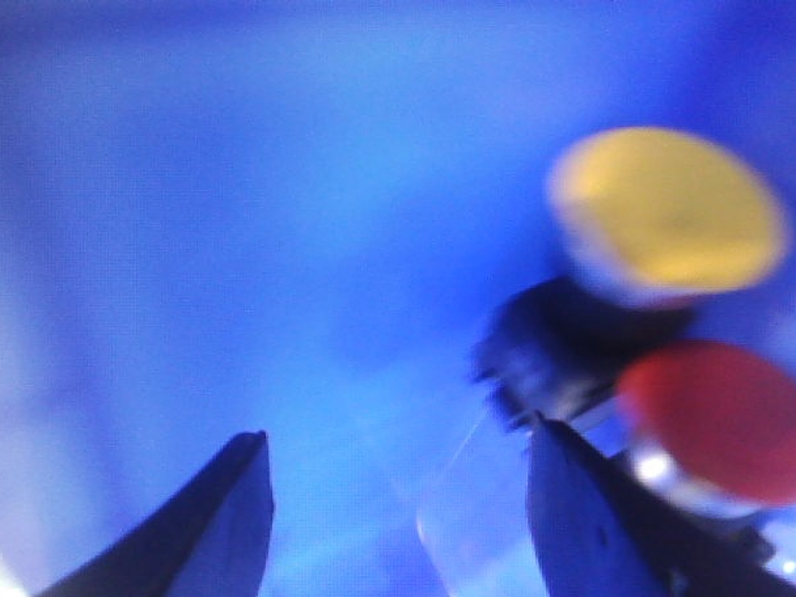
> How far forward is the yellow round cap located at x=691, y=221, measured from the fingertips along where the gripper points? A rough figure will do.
The yellow round cap located at x=691, y=221 is 3cm ahead.
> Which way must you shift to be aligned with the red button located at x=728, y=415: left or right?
Looks like right.
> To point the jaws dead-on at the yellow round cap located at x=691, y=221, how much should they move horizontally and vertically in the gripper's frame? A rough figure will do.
Move the gripper 6cm to the right and 4cm up.
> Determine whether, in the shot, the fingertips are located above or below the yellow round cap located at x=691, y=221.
In the shot, the fingertips are below the yellow round cap located at x=691, y=221.
